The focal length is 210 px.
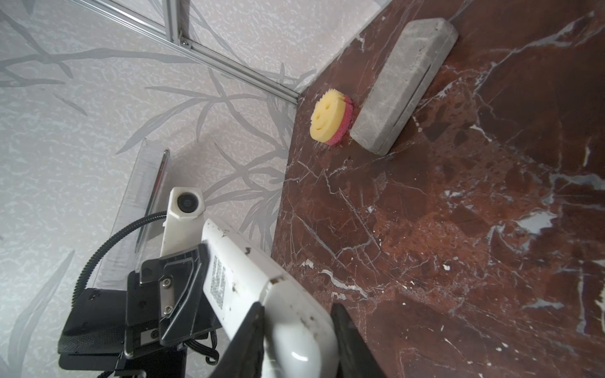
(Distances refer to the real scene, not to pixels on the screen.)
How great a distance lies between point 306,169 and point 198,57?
0.471 m

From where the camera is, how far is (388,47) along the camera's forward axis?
1.198 ft

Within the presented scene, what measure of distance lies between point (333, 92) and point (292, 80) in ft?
1.091

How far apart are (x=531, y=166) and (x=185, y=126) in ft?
2.336

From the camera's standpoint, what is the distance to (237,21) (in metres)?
0.540

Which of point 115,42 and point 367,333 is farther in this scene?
point 115,42

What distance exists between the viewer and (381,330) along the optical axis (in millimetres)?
263

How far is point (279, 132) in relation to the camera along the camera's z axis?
762mm

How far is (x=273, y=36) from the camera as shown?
56.2cm

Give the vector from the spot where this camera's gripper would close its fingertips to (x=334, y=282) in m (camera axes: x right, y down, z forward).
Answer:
(0.068, 0.096, 0.266)

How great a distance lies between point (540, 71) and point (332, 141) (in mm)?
290

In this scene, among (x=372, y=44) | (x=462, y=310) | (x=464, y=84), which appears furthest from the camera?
(x=372, y=44)

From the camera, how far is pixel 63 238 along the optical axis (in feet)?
1.660

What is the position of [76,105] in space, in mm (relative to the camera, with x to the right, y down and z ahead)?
(-543, -198, 530)

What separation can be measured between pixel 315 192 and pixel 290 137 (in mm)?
355

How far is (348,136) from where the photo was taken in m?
0.418

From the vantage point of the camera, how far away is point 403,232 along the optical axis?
0.266m

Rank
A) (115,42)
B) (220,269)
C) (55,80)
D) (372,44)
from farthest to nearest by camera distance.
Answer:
(115,42) → (55,80) → (372,44) → (220,269)

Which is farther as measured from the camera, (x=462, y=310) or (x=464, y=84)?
(x=464, y=84)

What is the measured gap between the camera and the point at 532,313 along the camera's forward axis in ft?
0.522

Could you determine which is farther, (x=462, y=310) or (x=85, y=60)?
(x=85, y=60)

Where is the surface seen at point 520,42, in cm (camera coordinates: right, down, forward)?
(21.4, -13.2, 20.2)

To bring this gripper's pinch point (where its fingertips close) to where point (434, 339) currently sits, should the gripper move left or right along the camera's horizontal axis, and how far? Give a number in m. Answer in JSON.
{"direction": "right", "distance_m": 0.140}

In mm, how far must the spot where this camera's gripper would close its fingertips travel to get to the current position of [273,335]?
13

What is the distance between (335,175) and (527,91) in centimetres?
27.2

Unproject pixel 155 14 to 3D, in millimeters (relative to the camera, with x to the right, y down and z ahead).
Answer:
(-367, -436, 561)

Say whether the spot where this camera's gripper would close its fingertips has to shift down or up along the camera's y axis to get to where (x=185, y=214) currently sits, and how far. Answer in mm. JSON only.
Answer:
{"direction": "up", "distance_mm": 26}
